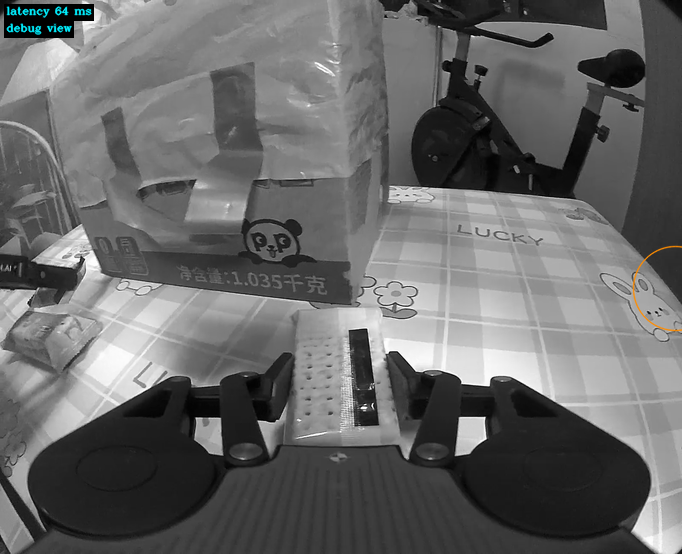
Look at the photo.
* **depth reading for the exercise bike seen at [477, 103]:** 98.0 centimetres
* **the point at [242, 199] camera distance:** 14.0 centimetres
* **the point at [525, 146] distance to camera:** 108.1 centimetres
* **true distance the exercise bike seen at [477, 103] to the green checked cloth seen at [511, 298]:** 111.1 centimetres
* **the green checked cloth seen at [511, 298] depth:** 20.3 centimetres
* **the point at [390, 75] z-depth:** 123.5 centimetres
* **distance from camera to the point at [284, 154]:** 16.0 centimetres
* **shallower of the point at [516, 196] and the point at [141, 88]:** the point at [141, 88]
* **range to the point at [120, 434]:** 5.2 centimetres
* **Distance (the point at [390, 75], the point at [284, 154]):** 141.9 centimetres
